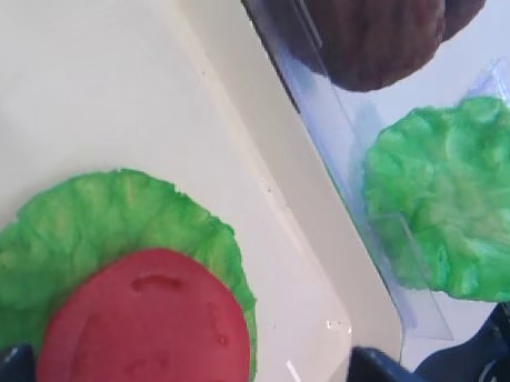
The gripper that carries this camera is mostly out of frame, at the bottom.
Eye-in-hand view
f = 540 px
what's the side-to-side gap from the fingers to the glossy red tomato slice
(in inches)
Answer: Left: 0.5 in
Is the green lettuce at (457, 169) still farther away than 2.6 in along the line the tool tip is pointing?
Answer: Yep
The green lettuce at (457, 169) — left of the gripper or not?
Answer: Nope
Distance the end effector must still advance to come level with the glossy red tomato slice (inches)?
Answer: 1.8 in
